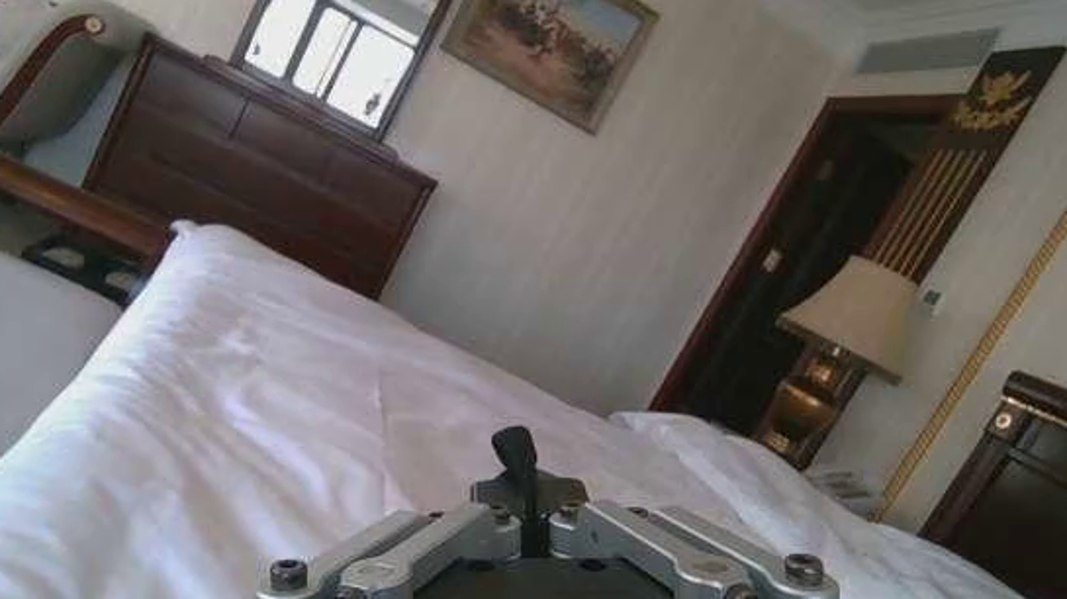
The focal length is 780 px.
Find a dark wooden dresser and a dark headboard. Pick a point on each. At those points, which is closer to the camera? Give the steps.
Dark wooden dresser: pixel (204, 143), depth ≈ 279.8 cm
Dark headboard: pixel (1020, 509), depth ≈ 203.1 cm
Depths: 203.1 < 279.8
Answer: dark headboard
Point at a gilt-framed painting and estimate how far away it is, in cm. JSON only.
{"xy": [556, 32], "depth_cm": 338.2}
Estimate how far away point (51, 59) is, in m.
2.43
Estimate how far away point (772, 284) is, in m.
3.71
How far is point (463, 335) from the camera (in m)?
3.67
